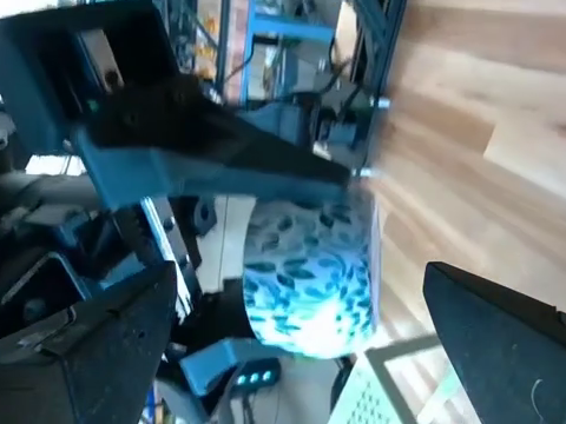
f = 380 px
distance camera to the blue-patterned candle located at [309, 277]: 11 centimetres
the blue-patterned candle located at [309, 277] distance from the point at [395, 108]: 48 centimetres
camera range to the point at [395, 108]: 54 centimetres
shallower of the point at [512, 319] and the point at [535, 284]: the point at [512, 319]
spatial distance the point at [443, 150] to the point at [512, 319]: 42 centimetres
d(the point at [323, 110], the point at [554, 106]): 31 centimetres
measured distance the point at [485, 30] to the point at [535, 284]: 26 centimetres
